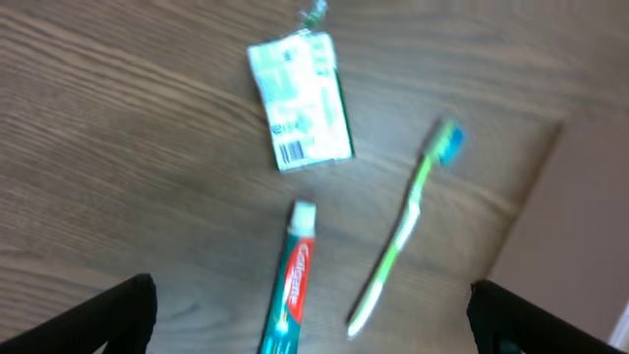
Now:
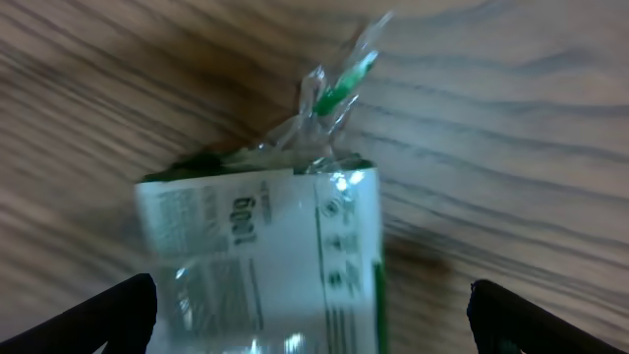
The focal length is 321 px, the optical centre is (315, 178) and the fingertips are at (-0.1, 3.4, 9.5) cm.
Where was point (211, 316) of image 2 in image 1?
[279, 89]
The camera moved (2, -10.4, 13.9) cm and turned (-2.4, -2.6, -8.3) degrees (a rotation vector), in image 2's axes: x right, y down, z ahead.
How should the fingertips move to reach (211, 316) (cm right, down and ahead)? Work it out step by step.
Same point in image 1: (279, 89)
Lens distortion: small
Corrected for the turn = (279, 89) rotated by (2.4, 2.6, 8.3) degrees = (308, 71)
Disparity in y = 71 - 316 = -245 px
Pixels from centre = 71 - 178 = -107 px
Depth = (focal length × move down - pixels from centre × move ahead) / disparity = (321 × (-10.4) - (-107) × 13.9) / (-245) = (-3338.4 - (-1487.3)) / (-245) = -1851.1 / (-245) = 7.6 cm
Right of the camera = (x - centre x) × depth / focal length = (211 - 315) × 7.6 / 321 = -2.5 cm
Down from the camera = (y - centre y) × depth / focal length = (316 - 178) × 7.6 / 321 = 3.3 cm
From the fingertips = (right, down, depth) - fingertips = (-2.5, 3.3, 7.6) - (-0.1, 3.4, 9.5) = (-2.4, -0.1, -1.9) cm
Is that point where the fingertips would close? maybe
